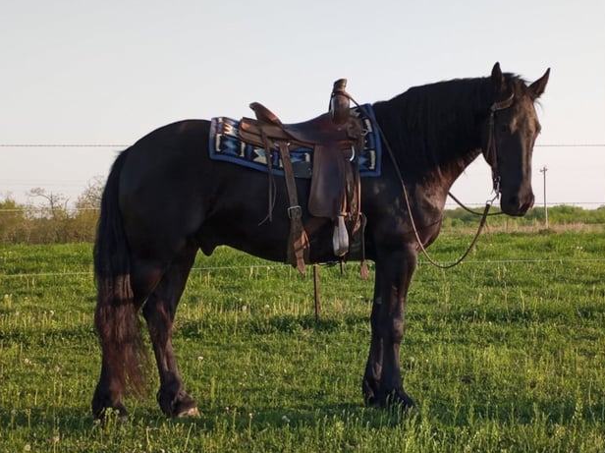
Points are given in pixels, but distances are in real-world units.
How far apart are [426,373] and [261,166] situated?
8.15ft

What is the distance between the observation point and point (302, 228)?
5.07 m

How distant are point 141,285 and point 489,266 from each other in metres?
6.93

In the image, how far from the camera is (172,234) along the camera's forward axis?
16.2 feet

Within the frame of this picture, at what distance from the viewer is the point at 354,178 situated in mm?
5099

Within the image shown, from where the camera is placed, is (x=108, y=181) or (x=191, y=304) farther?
(x=191, y=304)

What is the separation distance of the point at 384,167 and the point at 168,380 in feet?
7.31

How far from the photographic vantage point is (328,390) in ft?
18.8

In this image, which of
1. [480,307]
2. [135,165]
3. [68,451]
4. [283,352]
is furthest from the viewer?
[480,307]

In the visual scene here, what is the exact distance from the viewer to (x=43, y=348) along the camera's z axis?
7.25 m

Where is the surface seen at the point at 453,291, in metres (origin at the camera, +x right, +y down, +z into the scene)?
(1.98, 0.85, 9.29)

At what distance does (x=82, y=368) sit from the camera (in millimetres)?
6547

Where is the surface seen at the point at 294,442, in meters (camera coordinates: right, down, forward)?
(-0.05, 1.35, 4.40)

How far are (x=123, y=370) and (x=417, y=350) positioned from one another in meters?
3.21

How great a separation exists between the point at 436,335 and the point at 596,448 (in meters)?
3.31

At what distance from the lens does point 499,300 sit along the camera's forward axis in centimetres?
879

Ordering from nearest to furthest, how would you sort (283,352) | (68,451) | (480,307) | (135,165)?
(68,451), (135,165), (283,352), (480,307)

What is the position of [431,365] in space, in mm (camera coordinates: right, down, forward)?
(1170, 1255, 6396)

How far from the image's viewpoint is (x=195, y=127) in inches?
204

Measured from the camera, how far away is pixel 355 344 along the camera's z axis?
23.7 feet

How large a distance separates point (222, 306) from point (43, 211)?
160 inches

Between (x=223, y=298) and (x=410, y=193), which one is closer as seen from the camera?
(x=410, y=193)

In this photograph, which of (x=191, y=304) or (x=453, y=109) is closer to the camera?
(x=453, y=109)
